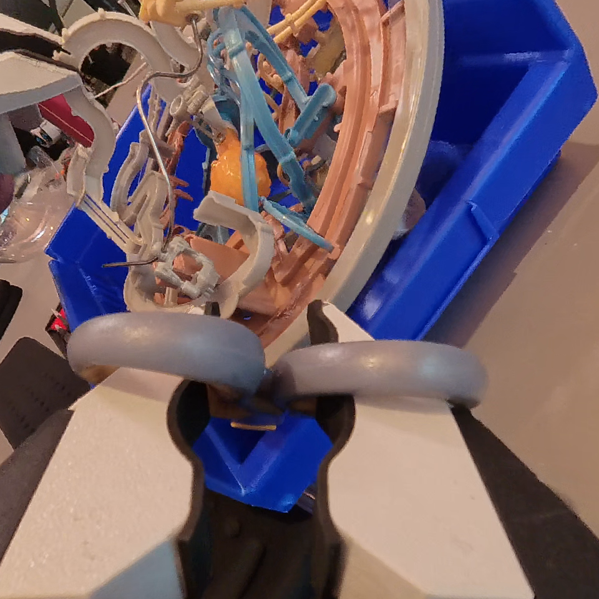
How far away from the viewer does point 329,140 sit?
0.19 m

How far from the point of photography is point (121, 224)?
0.25m

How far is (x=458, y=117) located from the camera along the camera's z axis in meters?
0.26

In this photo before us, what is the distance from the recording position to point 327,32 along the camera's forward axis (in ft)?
0.68

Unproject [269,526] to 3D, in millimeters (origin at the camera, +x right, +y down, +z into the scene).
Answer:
(-14, 105, 218)

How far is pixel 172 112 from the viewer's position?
0.852 feet

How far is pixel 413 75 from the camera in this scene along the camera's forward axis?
0.550 feet

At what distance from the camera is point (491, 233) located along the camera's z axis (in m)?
0.20

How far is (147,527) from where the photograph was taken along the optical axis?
66 mm

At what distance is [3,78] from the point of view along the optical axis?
21.2cm

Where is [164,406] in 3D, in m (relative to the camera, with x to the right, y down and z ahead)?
(-0.025, 0.020, 0.089)
